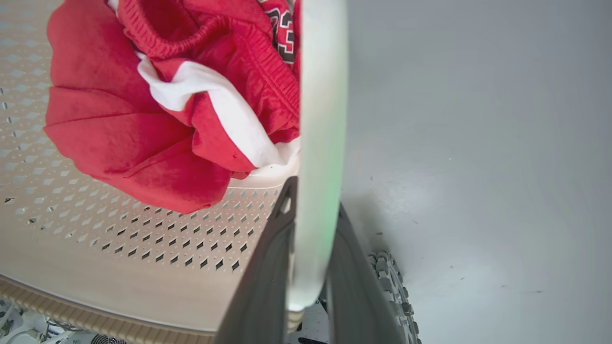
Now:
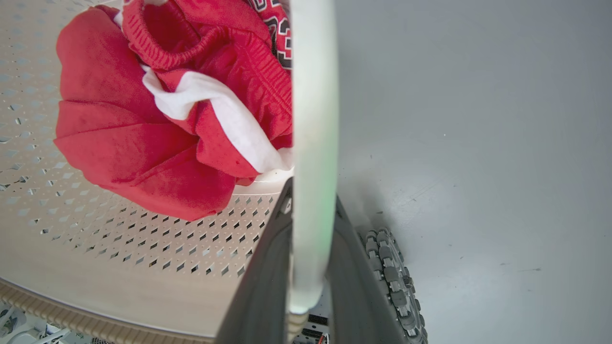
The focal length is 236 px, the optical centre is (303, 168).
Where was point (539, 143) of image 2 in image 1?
[545, 170]
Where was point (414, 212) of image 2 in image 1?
[415, 234]
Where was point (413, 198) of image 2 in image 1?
[414, 220]
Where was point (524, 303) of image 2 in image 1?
[520, 323]
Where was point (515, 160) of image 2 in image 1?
[520, 186]
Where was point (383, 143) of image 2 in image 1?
[385, 164]
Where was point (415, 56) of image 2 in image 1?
[422, 77]
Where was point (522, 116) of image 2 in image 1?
[530, 143]
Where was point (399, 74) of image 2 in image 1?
[405, 95]
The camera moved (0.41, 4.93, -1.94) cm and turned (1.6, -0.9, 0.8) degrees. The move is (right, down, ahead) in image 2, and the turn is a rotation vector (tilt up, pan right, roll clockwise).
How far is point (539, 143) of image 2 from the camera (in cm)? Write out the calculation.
In image 1: (545, 170)
Lens distortion: too large to triangulate
Depth by eye ≈ 37.5 cm
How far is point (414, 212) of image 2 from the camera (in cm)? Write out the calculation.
In image 1: (415, 234)
Lens distortion: small
Without the rotation = (415, 234) rotated by (-1.6, 0.9, -0.8) degrees = (421, 240)
Shift in y = 240 - 212 = 28 px
Pixels from centre = 240 - 168 = 72 px
Depth = (focal length · move down - pixels from centre · move ahead) / shift = (236 · 4.93 - 72 · (-1.94)) / 28 = (1163.48 - (-139.68)) / 28 = 1303.16 / 28 = 46.5 cm
